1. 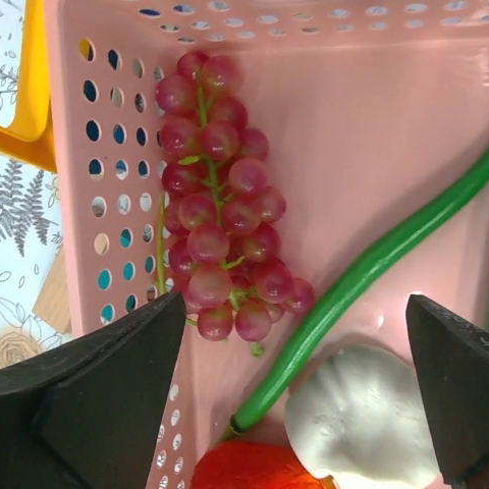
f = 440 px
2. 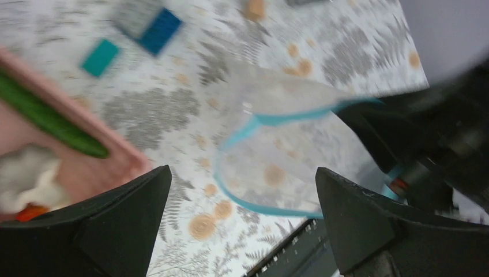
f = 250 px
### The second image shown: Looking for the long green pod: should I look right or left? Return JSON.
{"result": "left"}

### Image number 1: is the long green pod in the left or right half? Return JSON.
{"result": "right"}

